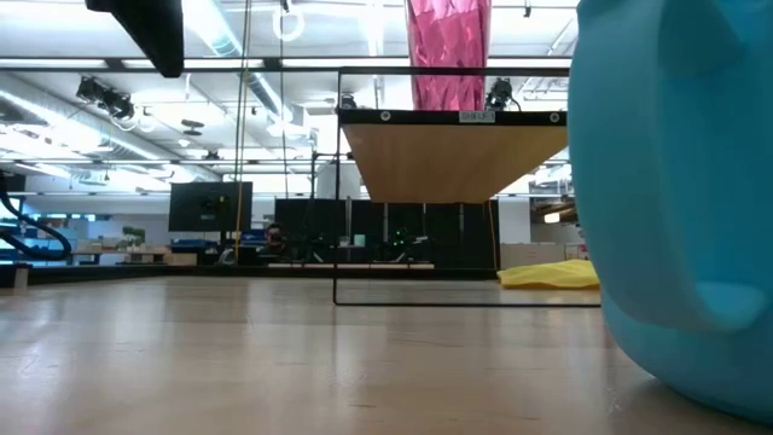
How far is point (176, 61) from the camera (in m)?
0.260
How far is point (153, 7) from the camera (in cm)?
24.5
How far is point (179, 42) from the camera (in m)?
0.258
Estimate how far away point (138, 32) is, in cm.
26.3
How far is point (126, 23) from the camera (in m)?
0.266
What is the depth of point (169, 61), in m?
0.258
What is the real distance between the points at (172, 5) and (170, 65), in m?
0.037
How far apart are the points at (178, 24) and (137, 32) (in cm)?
3.2
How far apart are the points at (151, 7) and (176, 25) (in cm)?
1.6
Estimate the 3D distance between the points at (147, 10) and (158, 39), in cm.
1.7
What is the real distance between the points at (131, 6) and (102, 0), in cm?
11.2
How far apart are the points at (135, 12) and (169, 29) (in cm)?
1.9
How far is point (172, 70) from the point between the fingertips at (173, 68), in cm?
0.5
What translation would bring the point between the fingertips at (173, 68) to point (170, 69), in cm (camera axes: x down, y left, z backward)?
-0.1, 0.4, -0.4
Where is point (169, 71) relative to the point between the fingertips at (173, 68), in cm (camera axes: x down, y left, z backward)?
0.1, 0.4, -0.4
